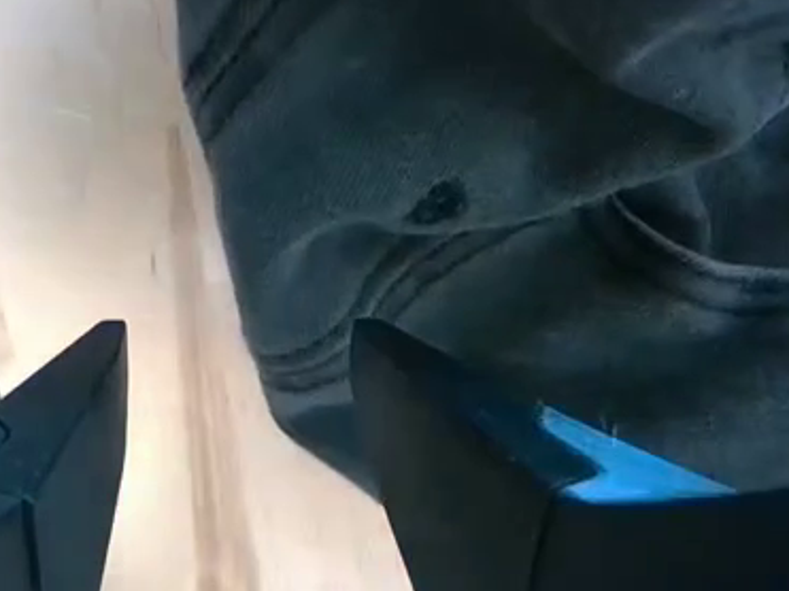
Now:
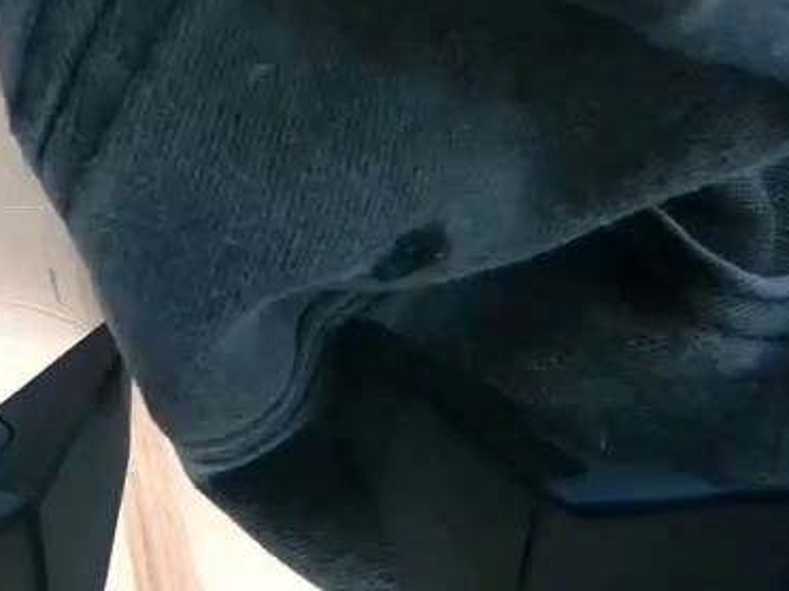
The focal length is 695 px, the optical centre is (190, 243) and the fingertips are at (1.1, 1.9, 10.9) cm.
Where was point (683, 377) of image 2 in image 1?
[665, 338]
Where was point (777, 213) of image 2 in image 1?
[708, 206]
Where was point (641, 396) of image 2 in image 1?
[634, 353]
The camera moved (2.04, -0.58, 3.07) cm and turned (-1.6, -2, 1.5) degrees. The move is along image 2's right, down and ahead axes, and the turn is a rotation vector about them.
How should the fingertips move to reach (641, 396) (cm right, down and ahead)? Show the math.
Same point in image 1: (634, 353)
Lens distortion: small
Corrected for the turn = (634, 353) rotated by (1.6, 2, -1.5) degrees = (670, 323)
Parallax in y = 323 - 396 = -73 px
Pixels from centre = 323 - 243 = 80 px
Depth = (focal length × move down - pixels from centre × move ahead) / parallax = (695 × (-0.58) - 80 × 3.07) / (-73) = (-403.1 - 245.6) / (-73) = -648.7 / (-73) = 8.9 cm
Right of the camera = (x - centre x) × depth / focal length = (641 - 190) × 8.9 / 695 = 5.8 cm
Down from the camera = (y - centre y) × depth / focal length = (396 - 243) × 8.9 / 695 = 2.0 cm
From the fingertips = (right, down, depth) - fingertips = (5.8, 2.0, 8.9) - (1.1, 1.9, 10.9) = (4.7, 0.1, -2.0) cm
Between the fingers? maybe
